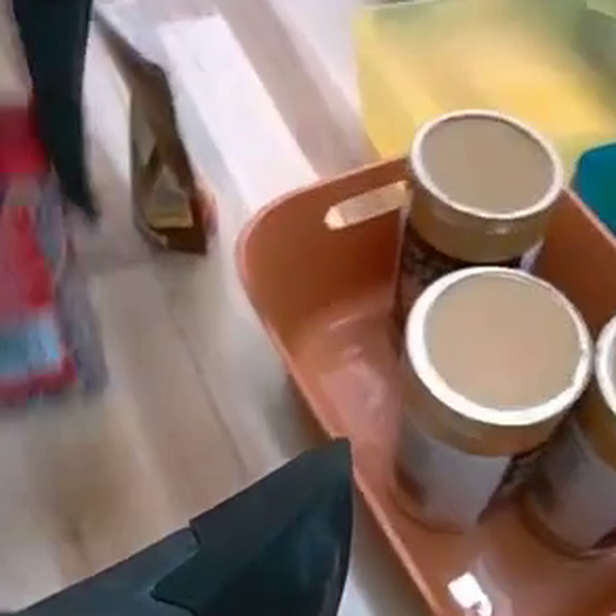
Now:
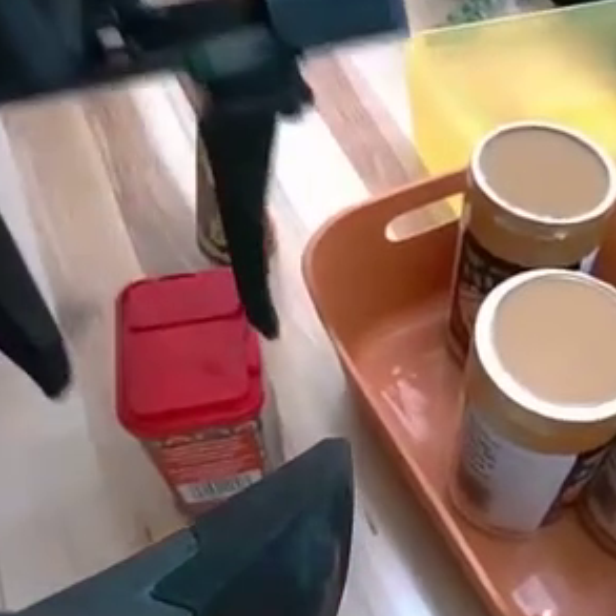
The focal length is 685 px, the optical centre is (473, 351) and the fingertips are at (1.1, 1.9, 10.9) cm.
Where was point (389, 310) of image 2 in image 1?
[330, 298]
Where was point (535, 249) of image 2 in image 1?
[475, 243]
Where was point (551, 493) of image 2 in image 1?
[487, 491]
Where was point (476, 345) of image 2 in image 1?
[407, 348]
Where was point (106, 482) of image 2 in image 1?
[34, 484]
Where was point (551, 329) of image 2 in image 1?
[486, 330]
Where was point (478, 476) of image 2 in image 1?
[414, 473]
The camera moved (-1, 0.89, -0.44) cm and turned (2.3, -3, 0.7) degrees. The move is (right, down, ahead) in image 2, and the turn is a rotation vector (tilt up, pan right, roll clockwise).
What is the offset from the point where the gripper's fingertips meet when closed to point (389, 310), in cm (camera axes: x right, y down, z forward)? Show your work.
In image 1: (330, 298)
Lens distortion: small
Corrected for the turn = (330, 298) rotated by (-2.3, 3, -0.7) degrees = (367, 327)
Shift in x = 367 - 389 = -22 px
Pixels from centre = 367 - 473 = -106 px
Depth = (focal length * move right - pixels from centre * move ahead) / shift = (685 * (-1) - (-106) * (-0.44)) / (-22) = (-685 - 46.64) / (-22) = -731.64 / (-22) = 33.3 cm
Right of the camera = (x - centre x) * depth / focal length = (389 - 473) * 33.3 / 685 = -4.1 cm
Down from the camera = (y - centre y) * depth / focal length = (310 - 351) * 33.3 / 685 = -2.0 cm
Offset = (right, down, depth) - fingertips = (-4.1, -2.0, 33.3) - (1.1, 1.9, 10.9) = (-5.2, -3.9, 22.4) cm
Would closing now pinch that exact spot? no
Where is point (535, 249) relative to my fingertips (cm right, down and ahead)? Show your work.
In image 1: (475, 243)
Lens distortion: small
Corrected for the turn = (475, 243) rotated by (-2.3, 3, -0.7) degrees = (510, 271)
Shift in x = 510 - 535 = -25 px
Pixels from centre = 510 - 473 = 37 px
Depth = (focal length * move right - pixels from centre * move ahead) / shift = (685 * (-1) - 37 * (-0.44)) / (-25) = (-685 - (-16.28)) / (-25) = -668.72 / (-25) = 26.7 cm
Right of the camera = (x - centre x) * depth / focal length = (535 - 473) * 26.7 / 685 = 2.4 cm
Down from the camera = (y - centre y) * depth / focal length = (249 - 351) * 26.7 / 685 = -4.0 cm
Offset = (right, down, depth) - fingertips = (2.4, -4.0, 26.7) - (1.1, 1.9, 10.9) = (1.3, -5.9, 15.8) cm
Would closing now pinch that exact spot? no
